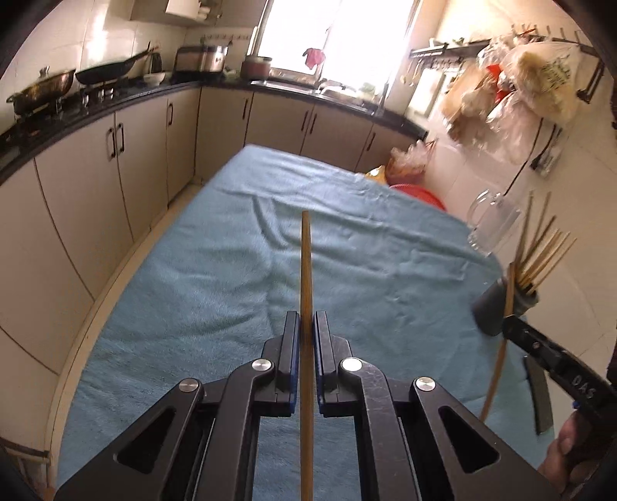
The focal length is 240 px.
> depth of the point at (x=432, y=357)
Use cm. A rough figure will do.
Approx. 24 cm
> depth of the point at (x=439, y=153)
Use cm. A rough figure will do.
Approx. 104 cm
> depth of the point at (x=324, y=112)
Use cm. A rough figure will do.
Approx. 120 cm
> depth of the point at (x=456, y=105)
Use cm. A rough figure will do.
Approx. 75 cm
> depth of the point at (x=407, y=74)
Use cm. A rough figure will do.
Approx. 126 cm
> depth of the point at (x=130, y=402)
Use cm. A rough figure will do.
Approx. 12 cm
